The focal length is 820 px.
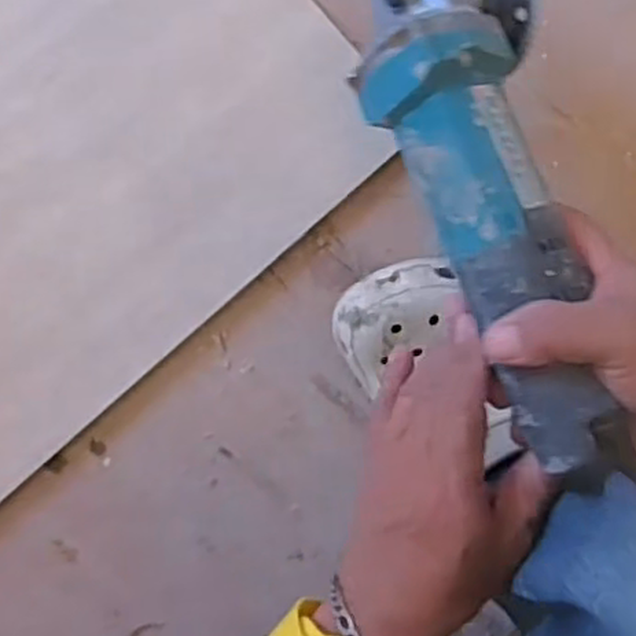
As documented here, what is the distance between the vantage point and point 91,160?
1.863 feet

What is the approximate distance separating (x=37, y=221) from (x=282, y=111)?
18.1 cm

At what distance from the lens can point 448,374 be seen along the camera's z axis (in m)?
0.391

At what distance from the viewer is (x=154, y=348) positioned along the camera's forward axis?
0.585 meters

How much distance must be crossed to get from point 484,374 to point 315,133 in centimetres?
23.4

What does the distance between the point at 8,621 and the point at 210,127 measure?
0.388m

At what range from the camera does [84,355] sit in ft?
1.941

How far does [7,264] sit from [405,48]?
1.102ft

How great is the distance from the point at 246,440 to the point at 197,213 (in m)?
0.163

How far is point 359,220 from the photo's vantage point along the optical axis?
1.812 feet

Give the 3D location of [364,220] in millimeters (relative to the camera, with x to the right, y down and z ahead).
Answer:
(34, -68, 552)

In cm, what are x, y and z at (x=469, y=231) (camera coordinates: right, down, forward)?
(7.1, -4.1, 37.0)

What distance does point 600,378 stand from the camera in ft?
1.137

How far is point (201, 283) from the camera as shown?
57.1 centimetres

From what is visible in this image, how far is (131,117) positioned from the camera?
22.03 inches

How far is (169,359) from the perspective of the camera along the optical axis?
0.589 m

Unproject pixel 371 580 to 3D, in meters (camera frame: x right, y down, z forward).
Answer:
(0.027, 0.118, 0.387)

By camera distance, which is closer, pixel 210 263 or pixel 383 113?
pixel 383 113

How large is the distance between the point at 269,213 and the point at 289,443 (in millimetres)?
164
